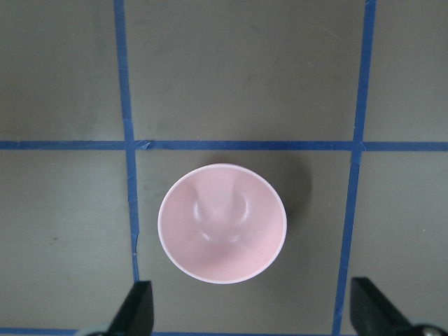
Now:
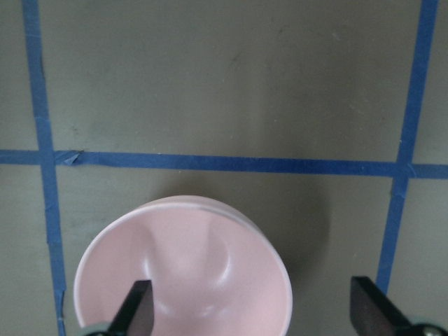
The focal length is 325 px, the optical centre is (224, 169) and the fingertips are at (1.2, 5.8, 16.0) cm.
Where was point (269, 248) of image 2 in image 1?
[273, 192]
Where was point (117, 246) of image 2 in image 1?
[179, 198]
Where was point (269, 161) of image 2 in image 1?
[271, 143]
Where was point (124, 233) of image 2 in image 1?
[183, 189]
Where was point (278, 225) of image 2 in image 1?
[278, 184]
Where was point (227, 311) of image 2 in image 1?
[246, 238]
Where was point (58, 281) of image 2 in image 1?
[134, 227]
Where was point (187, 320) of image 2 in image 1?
[221, 244]
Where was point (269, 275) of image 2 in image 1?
[273, 211]
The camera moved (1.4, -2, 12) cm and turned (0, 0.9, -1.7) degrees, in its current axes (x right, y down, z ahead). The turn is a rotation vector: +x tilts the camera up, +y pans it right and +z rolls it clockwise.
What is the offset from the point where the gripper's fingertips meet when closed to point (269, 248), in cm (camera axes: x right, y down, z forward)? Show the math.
Same point in image 1: (273, 192)
Lens distortion: small
With the camera's turn undone = (273, 192) rotated by (0, -0.9, 1.7) degrees = (267, 193)
Disparity in y = 193 - 248 = -55 px
Pixels from centre = 193 - 169 = 24 px
Depth = (focal length · move down - pixels from centre · move ahead) / disparity = (325 · (-2) - 24 · 12) / (-55) = (-650 - 288) / (-55) = -938 / (-55) = 17.1 cm
Right of the camera = (x - centre x) · depth / focal length = (269 - 224) · 17.1 / 325 = 2.4 cm
Down from the camera = (y - centre y) · depth / focal length = (248 - 169) · 17.1 / 325 = 4.2 cm
Offset = (right, down, depth) - fingertips = (2.4, 4.2, 17.1) - (1.2, 5.8, 16.0) = (1.2, -1.6, 1.1) cm
Between the fingers? maybe
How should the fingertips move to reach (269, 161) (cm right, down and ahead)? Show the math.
Same point in image 1: (271, 143)
Lens distortion: small
With the camera's turn undone = (271, 143) rotated by (0, -0.9, 1.7) degrees = (267, 144)
Disparity in y = 144 - 161 = -17 px
Pixels from centre = 144 - 169 = -25 px
Depth = (focal length · move down - pixels from centre · move ahead) / disparity = (325 · (-2) - (-25) · 12) / (-17) = (-650 - (-300)) / (-17) = -350 / (-17) = 20.6 cm
Right of the camera = (x - centre x) · depth / focal length = (269 - 224) · 20.6 / 325 = 2.9 cm
Down from the camera = (y - centre y) · depth / focal length = (161 - 169) · 20.6 / 325 = -0.5 cm
Offset = (right, down, depth) - fingertips = (2.9, -0.5, 20.6) - (1.2, 5.8, 16.0) = (1.7, -6.3, 4.6) cm
Between the fingers? no
